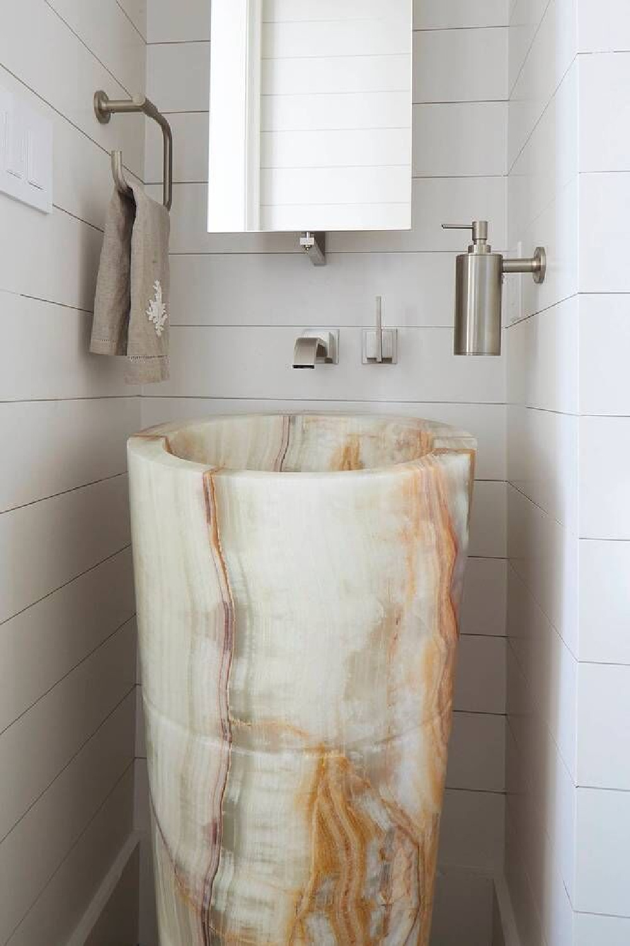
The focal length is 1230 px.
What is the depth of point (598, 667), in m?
1.493
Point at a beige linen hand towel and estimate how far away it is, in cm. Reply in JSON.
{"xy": [133, 287], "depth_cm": 177.1}
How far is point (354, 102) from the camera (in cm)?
188.6
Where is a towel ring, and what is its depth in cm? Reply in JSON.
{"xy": [116, 156], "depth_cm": 175.6}
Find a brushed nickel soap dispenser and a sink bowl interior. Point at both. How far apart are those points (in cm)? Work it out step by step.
Brushed nickel soap dispenser: at (484, 290), depth: about 166.0 cm
Sink bowl interior: at (305, 443), depth: about 185.3 cm
Difference in the image plane: about 31.6 cm
Depth difference = 185.3 - 166.0 = 19.3 cm
Total distance = sqrt(difference in the image plane^2 + depth difference^2) = sqrt(31.6^2 + 19.3^2) = 37.0 cm
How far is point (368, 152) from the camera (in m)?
1.890
